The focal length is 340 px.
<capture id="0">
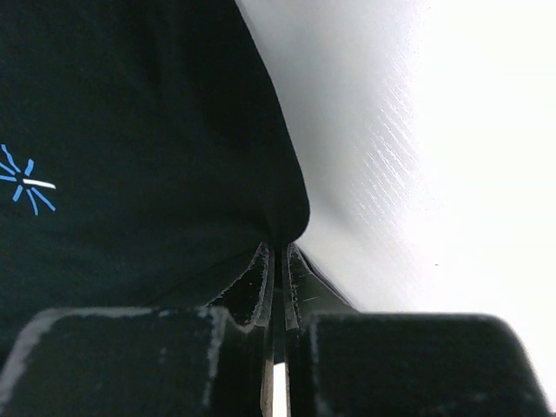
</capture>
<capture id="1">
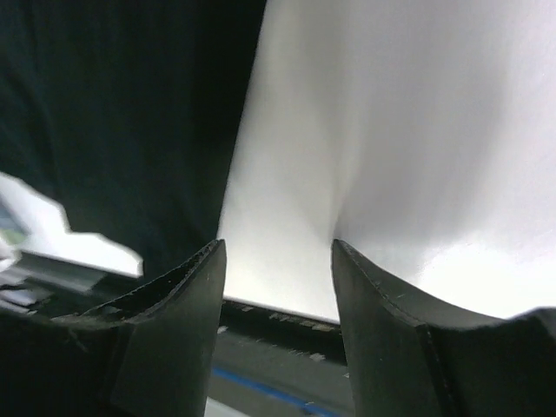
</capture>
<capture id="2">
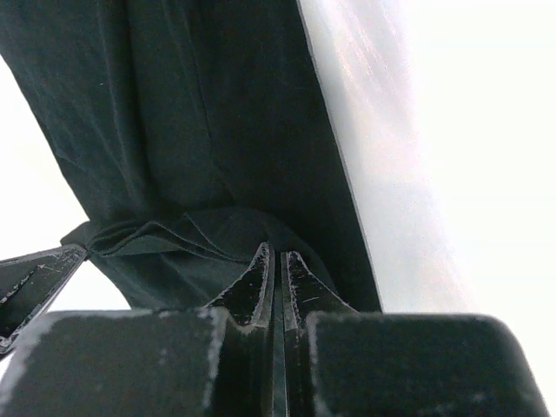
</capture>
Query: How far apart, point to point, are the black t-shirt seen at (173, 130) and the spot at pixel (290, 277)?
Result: around 15.1 cm
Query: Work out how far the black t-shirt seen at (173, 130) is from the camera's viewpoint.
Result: around 21.6 cm
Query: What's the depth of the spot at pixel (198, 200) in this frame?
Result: around 22.8 cm
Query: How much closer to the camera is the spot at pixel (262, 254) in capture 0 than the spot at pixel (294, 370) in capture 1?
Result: 11.2 cm
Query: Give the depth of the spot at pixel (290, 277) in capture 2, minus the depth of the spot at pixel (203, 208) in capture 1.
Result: -8.8 cm
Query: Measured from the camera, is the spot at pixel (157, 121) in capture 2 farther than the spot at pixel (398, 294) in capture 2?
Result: yes
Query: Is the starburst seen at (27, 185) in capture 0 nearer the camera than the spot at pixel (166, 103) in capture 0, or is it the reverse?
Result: the spot at pixel (166, 103) in capture 0
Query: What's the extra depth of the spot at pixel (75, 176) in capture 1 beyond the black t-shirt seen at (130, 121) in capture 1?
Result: around 5.1 cm
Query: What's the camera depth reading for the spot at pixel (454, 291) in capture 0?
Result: around 17.0 cm
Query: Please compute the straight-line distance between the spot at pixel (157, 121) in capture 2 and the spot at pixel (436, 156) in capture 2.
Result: around 16.7 cm
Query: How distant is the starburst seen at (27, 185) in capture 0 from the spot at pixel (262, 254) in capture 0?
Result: around 20.4 cm
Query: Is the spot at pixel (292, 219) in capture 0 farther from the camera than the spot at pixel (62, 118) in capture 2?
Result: no
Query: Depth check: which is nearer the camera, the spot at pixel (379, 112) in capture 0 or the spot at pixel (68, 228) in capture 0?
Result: the spot at pixel (379, 112) in capture 0
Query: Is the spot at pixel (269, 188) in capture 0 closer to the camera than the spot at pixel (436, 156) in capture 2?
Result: no
